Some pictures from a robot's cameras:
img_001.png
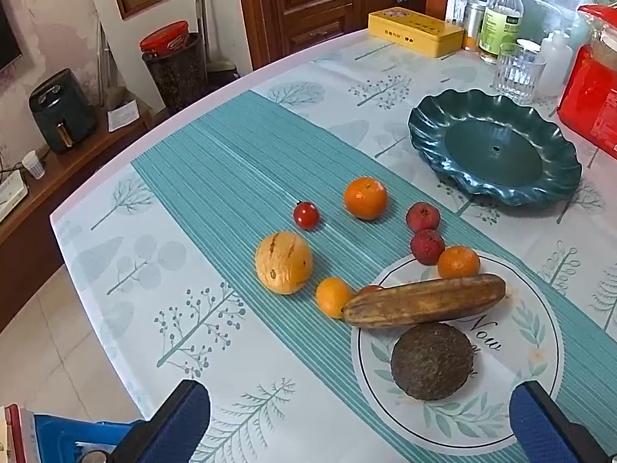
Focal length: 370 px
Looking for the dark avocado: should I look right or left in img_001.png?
Right
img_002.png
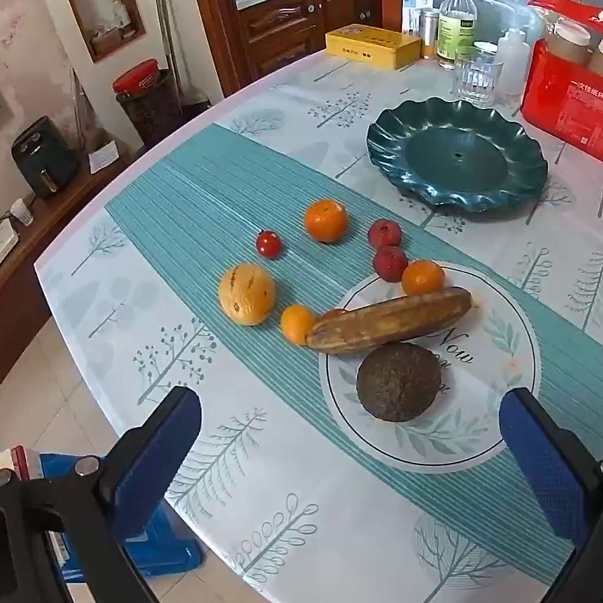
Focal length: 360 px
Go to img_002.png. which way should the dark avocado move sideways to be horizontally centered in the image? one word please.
Left
